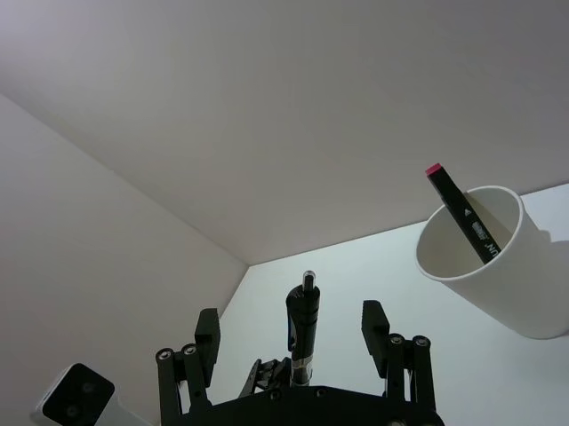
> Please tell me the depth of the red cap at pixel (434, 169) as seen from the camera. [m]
0.305 meters
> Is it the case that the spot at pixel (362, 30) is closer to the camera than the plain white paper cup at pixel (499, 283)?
no
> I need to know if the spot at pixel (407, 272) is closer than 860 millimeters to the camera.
yes
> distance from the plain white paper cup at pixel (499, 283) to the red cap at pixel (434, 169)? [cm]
10.7 centimeters
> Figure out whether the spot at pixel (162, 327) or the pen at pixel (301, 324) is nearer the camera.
the pen at pixel (301, 324)
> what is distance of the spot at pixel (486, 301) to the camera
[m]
0.269 meters
